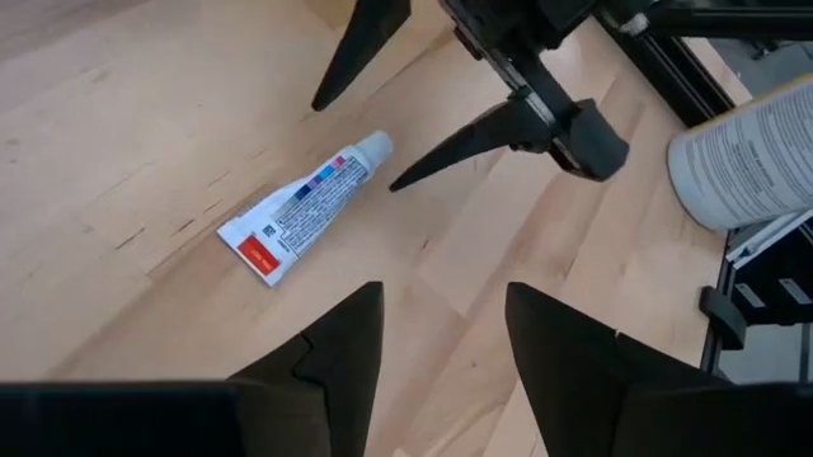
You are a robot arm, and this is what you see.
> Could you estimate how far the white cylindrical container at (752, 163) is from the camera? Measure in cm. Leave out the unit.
33.8
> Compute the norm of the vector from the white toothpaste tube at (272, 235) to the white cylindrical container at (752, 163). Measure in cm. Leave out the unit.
38.2
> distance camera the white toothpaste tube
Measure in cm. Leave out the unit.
20.2
